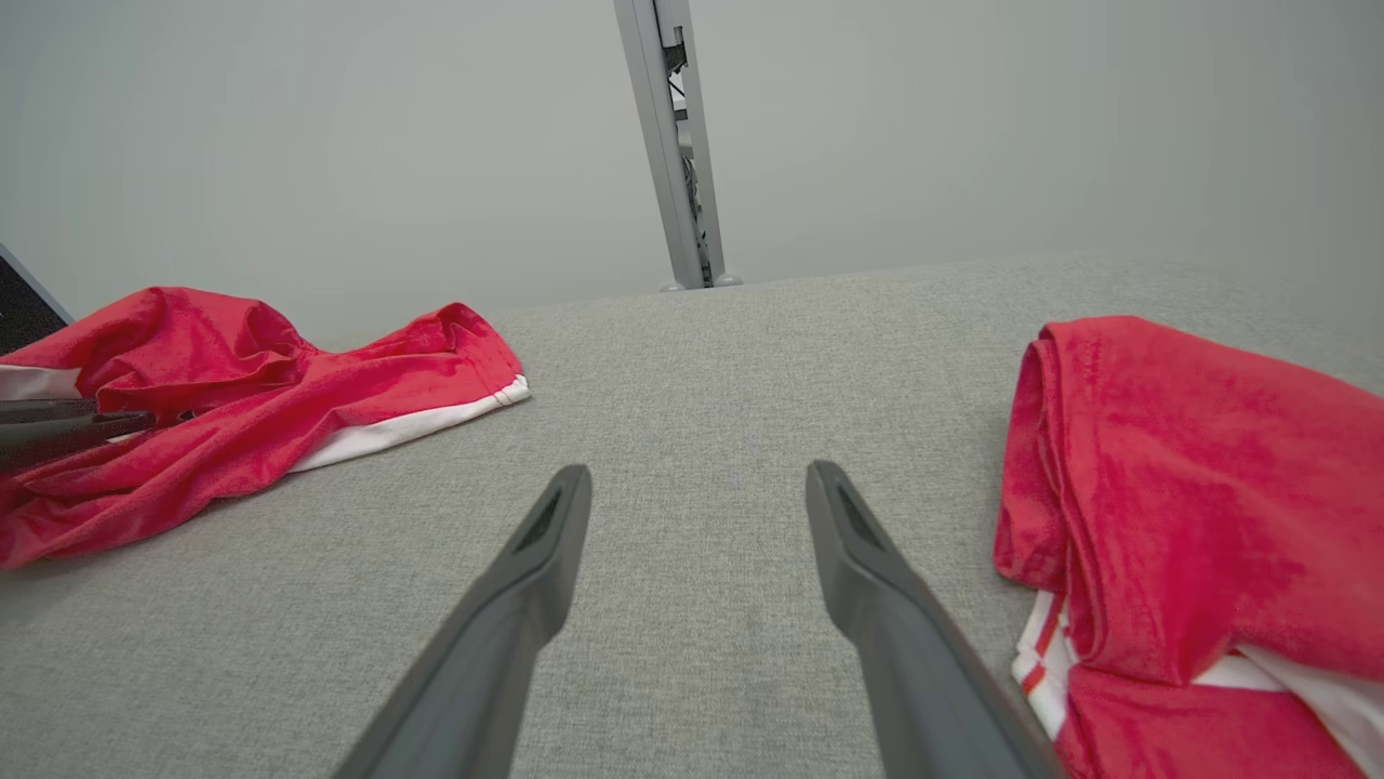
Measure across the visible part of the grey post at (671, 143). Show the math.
Physical span ≈ 6.7 cm
Edges: (646, 148), (707, 137)
Span in pixels = sqrt((707 - 646)^2 + (148 - 137)^2) = 62 px
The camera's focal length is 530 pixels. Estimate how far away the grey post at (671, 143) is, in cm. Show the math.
Distance = focal length * physical span / span in pixels = 530 * 6.7 / 62 = 57.3 cm
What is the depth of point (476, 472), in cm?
25.2
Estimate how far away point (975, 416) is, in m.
0.23
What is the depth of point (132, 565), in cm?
24.6
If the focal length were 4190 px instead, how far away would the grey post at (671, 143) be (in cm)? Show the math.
Distance = focal length * physical span / span in pixels = 4190 * 6.7 / 62 = 452.8 cm
